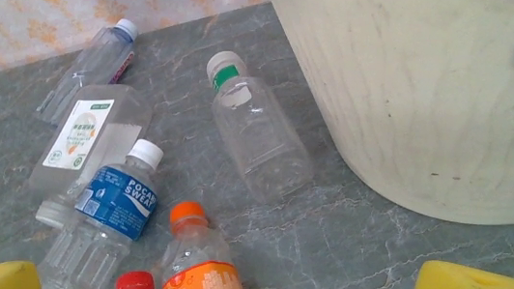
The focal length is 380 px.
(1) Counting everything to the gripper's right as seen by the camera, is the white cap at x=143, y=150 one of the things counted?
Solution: No.
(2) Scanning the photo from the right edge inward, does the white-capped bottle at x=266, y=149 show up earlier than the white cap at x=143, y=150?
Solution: Yes.
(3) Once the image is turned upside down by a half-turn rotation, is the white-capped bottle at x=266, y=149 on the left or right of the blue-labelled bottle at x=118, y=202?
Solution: Left.
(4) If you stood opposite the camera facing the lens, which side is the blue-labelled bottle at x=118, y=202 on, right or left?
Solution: Right.
